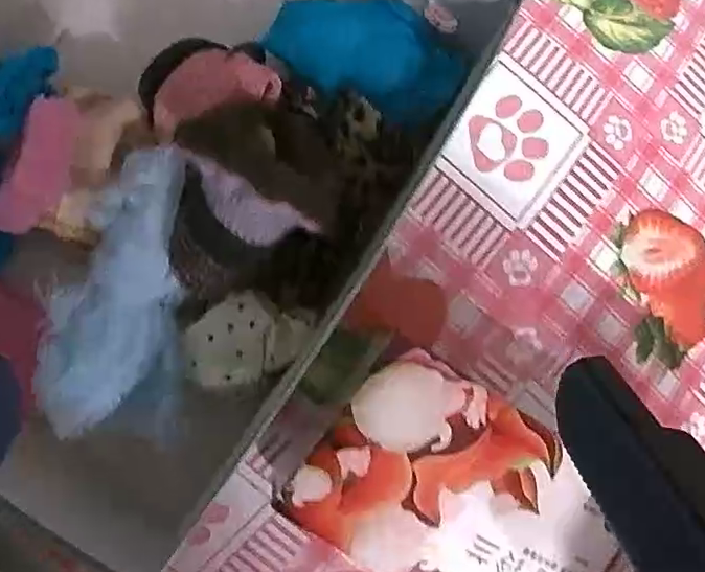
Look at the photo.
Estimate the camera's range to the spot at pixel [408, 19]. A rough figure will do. about 29 cm
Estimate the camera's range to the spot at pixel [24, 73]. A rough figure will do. about 24 cm
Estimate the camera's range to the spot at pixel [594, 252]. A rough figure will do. about 33 cm
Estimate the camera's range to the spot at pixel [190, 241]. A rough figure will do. about 24 cm
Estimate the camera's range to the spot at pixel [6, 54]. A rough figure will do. about 26 cm
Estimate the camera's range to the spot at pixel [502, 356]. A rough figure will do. about 33 cm
